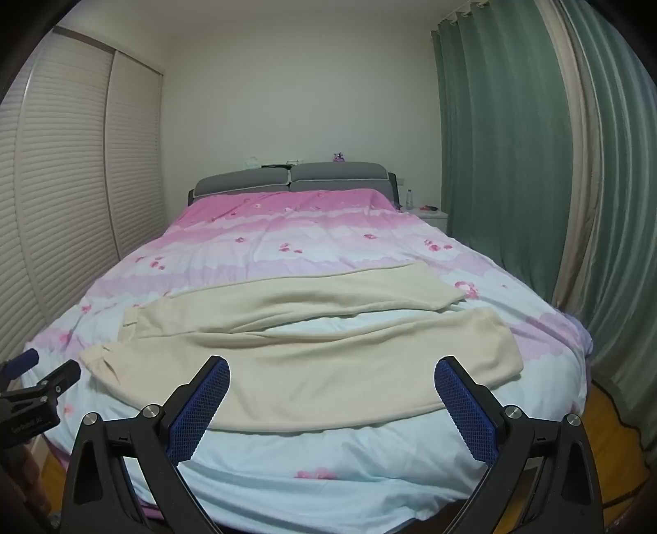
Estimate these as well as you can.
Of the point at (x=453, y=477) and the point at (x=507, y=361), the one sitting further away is the point at (x=507, y=361).
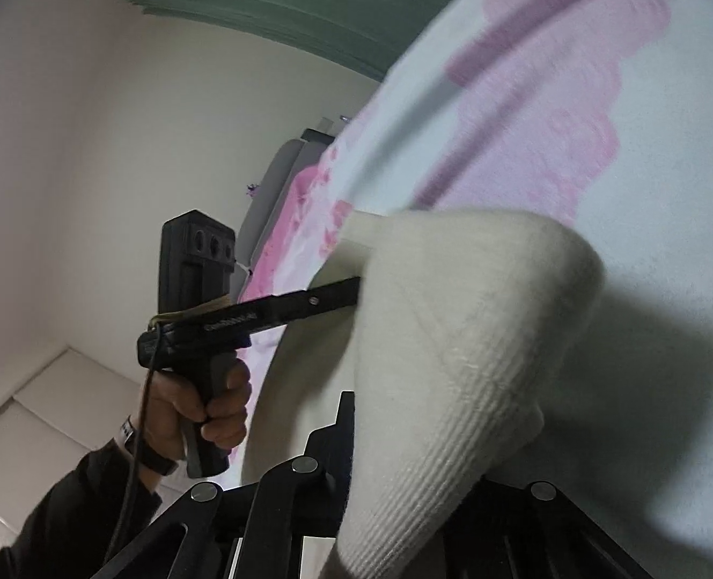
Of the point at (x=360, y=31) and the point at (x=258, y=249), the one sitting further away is the point at (x=258, y=249).
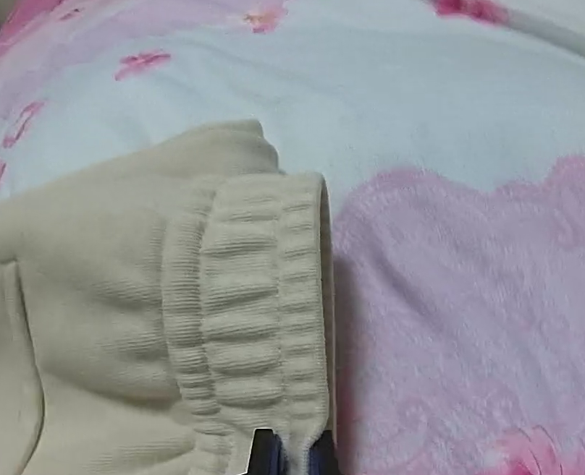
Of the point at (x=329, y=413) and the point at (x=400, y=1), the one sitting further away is the point at (x=400, y=1).
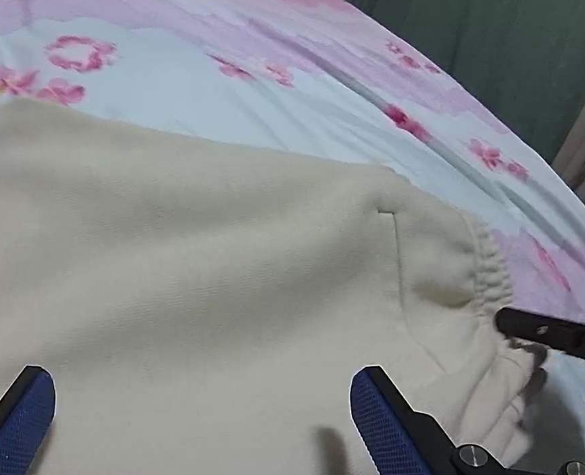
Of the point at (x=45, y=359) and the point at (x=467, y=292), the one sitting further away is the point at (x=467, y=292).
